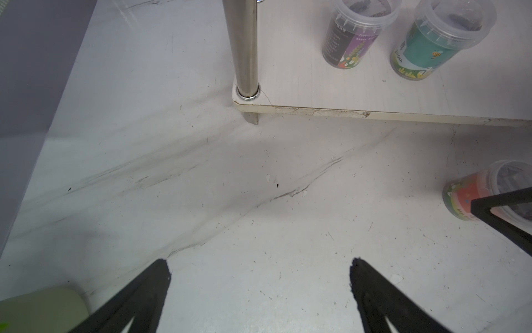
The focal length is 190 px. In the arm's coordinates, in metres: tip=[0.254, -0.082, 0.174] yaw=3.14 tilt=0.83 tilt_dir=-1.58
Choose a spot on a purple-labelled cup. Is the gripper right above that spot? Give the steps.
Purple-labelled cup: pixel (352, 37)
Spot straight below the gripper: (261, 251)
Offset right in the picture ≈ 0.101 m
Offset up in the picture ≈ 0.205 m
Picture right, in the arm's axes = (cos(yaw), sin(yaw)) = (cos(3.14), sin(3.14)) = (-1.000, 0.002)
Picture up, in the arm's axes = (-sin(yaw), cos(yaw)) = (-0.002, -1.000)
Move = offset right × picture right + offset up × picture up = 0.101 × (-1.000, 0.002) + 0.205 × (-0.002, -1.000) = (-0.101, -0.205) m
Goal = tip + move = (0.254, -0.082) + (-0.101, -0.205) = (0.153, -0.287) m
Distance to move = √((-0.101)² + (-0.205)²) = 0.229 m
Lined up (within 0.02 m)? 0.229 ≥ 0.02, so no
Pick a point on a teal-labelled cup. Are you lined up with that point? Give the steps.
Teal-labelled cup: pixel (428, 48)
Spot straight below the gripper: (261, 251)
Offset right in the picture ≈ 0.182 m
Offset up in the picture ≈ 0.192 m
Picture right, in the arm's axes = (cos(yaw), sin(yaw)) = (cos(3.14), sin(3.14)) = (-1.000, 0.002)
Picture up, in the arm's axes = (-sin(yaw), cos(yaw)) = (-0.002, -1.000)
Move = offset right × picture right + offset up × picture up = 0.182 × (-1.000, 0.002) + 0.192 × (-0.002, -1.000) = (-0.182, -0.192) m
Goal = tip + move = (0.254, -0.082) + (-0.182, -0.192) = (0.072, -0.274) m
Distance to move = √((-0.182)² + (-0.192)²) = 0.265 m
Lined up (within 0.02 m)? 0.265 ≥ 0.02, so no
